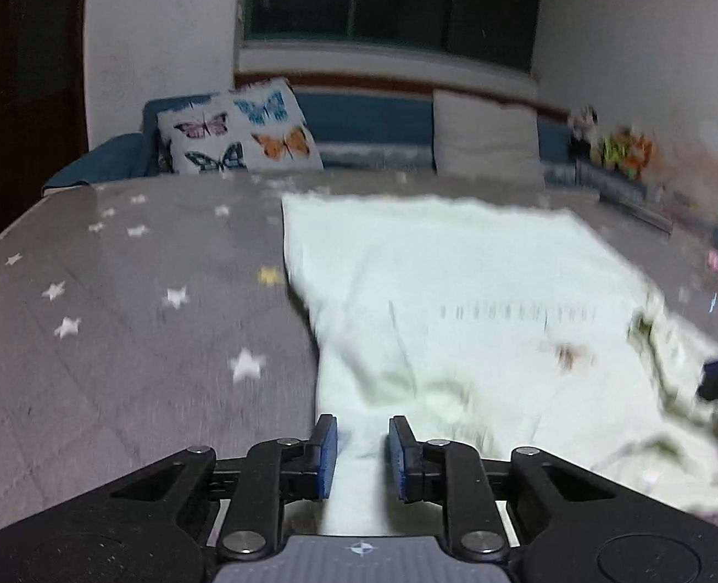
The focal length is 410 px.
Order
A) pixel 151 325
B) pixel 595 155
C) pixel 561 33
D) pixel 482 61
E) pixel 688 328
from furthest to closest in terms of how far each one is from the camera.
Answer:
pixel 482 61 → pixel 561 33 → pixel 595 155 → pixel 688 328 → pixel 151 325

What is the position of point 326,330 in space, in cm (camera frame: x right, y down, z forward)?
(-2.0, 2.4, 25.1)

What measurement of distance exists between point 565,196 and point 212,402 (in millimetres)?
687

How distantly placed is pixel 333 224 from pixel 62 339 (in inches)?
10.91

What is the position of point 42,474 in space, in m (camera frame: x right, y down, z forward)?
(-0.164, 0.088, 0.147)

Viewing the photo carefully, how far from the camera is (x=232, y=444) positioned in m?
0.18

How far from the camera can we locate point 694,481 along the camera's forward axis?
6.28 inches

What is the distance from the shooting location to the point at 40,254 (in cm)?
34.4

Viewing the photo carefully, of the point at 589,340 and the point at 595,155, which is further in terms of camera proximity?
the point at 595,155

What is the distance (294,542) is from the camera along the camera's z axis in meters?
0.06

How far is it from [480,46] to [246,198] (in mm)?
2741

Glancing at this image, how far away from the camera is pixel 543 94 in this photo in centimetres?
246.8

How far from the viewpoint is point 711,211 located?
1.30 metres

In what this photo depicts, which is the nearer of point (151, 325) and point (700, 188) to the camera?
point (151, 325)

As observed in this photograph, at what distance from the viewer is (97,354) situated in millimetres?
228

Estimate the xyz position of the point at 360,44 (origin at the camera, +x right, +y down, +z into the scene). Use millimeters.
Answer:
(-2, -1566, 2249)

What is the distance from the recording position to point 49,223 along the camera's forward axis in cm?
41.9

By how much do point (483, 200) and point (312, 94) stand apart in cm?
146.2

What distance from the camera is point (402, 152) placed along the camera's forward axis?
1.91m

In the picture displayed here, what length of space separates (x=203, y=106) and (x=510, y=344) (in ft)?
5.42

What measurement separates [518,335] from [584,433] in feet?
0.32

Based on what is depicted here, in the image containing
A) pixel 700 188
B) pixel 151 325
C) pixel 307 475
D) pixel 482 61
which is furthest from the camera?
pixel 482 61

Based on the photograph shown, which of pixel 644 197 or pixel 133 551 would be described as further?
pixel 644 197
